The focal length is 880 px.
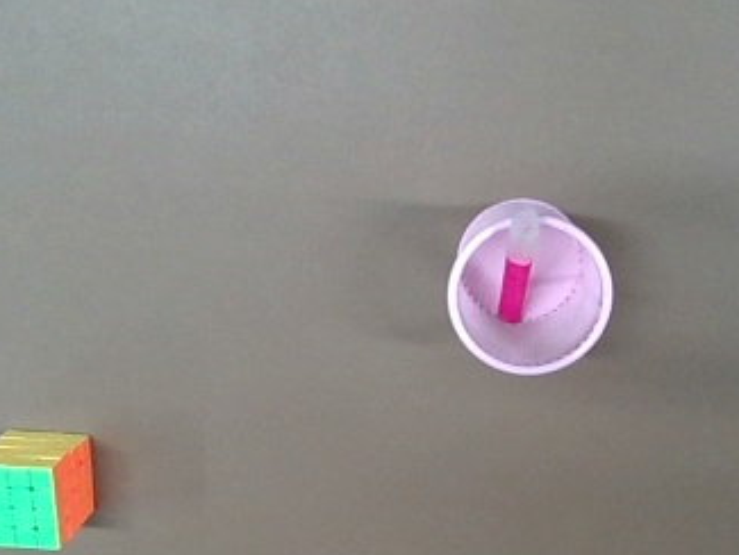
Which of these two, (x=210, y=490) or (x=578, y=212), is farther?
(x=210, y=490)

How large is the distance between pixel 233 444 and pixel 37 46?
0.29m

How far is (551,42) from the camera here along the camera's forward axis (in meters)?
0.54

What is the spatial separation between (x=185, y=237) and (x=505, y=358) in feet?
0.76

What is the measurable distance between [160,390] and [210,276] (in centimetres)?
9.0

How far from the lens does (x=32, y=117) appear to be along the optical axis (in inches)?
23.18

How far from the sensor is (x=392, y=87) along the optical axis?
0.56m

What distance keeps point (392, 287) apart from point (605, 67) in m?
0.19

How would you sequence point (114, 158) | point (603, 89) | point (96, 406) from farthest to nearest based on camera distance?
1. point (96, 406)
2. point (114, 158)
3. point (603, 89)

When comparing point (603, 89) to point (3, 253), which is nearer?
point (603, 89)

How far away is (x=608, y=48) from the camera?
54.2 centimetres

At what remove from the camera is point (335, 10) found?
55.5 cm

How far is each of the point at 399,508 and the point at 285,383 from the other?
12.1cm

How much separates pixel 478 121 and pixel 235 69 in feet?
0.51

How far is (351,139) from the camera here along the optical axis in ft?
1.87

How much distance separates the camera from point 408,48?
555 mm

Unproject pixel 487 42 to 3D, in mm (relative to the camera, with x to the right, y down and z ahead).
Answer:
(73, -143, 548)

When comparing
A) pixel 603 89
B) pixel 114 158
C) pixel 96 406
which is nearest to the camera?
pixel 603 89

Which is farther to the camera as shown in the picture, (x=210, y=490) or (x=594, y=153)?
(x=210, y=490)

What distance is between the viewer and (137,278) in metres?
0.60

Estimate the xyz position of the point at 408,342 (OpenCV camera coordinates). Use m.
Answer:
(0.027, 0.044, 0.593)

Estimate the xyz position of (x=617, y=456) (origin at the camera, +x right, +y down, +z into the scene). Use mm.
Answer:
(172, 124, 594)

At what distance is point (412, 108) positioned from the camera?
0.56 m
